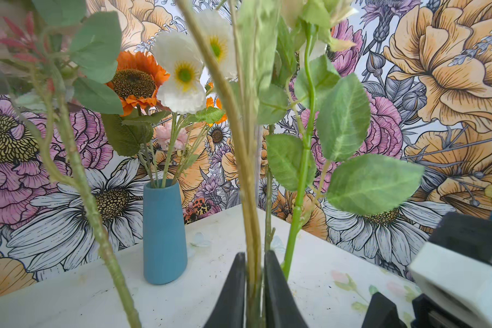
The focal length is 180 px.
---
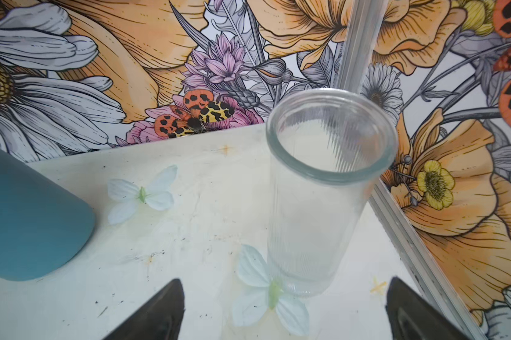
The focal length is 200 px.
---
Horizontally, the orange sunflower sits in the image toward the right.
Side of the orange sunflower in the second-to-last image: left.
